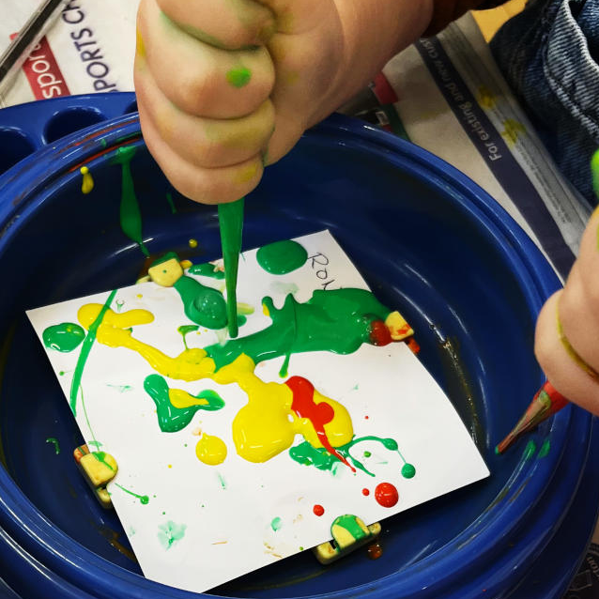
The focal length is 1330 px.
Question: Please report the distance between the lens and the pen at 33,30.
Answer: 61.4 cm.

Question: What depth does the camera see the white square of paper at?
Answer: It's roughly 47.6 cm from the lens.

Question: Guess how far the spot at pixel 18,213 is from the lens.
Answer: The spot at pixel 18,213 sits about 48.9 cm away.

Question: What is the Euclidean distance between the spot at pixel 543,439 and the white square of paper at 241,490?
Answer: ~10.7 cm

Question: camera to the spot at pixel 296,531 distance pls
Answer: I'd say 46.8 cm.

Question: please estimate depth for the spot at pixel 543,439
Answer: Roughly 45.3 cm from the viewpoint.

Question: Report the depth value at the spot at pixel 569,1.
Answer: Approximately 54.5 cm.

